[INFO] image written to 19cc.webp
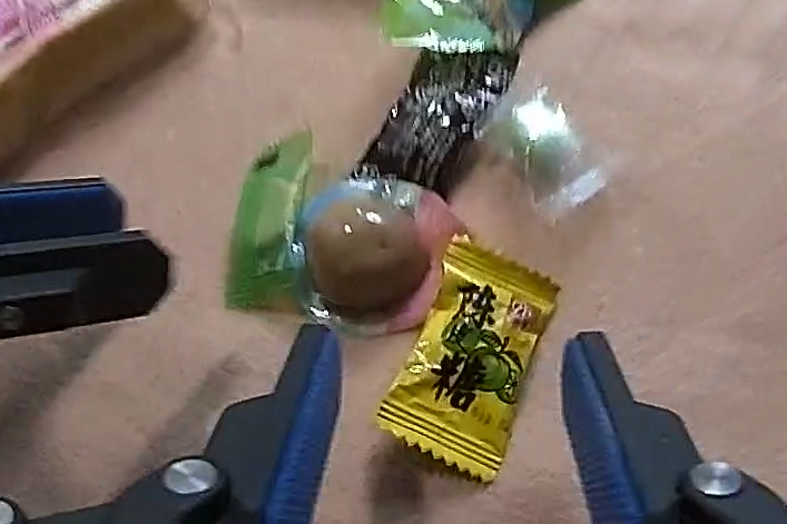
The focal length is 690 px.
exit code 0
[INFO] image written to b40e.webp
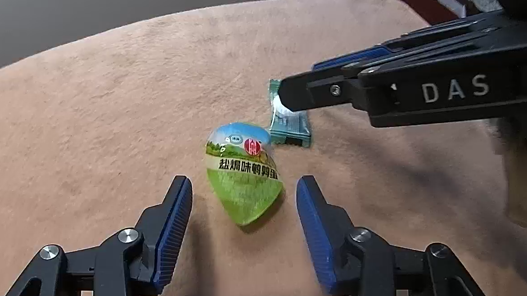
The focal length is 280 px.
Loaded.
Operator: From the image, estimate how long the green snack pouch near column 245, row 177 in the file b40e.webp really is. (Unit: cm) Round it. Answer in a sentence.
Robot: I'd put the green snack pouch near column 245, row 177 in the file b40e.webp at 5 cm.
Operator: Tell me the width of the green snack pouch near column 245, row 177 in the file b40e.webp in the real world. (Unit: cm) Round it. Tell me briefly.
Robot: Best guess: 3 cm.
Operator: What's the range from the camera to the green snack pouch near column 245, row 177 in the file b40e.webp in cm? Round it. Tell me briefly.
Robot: 12 cm, roughly.
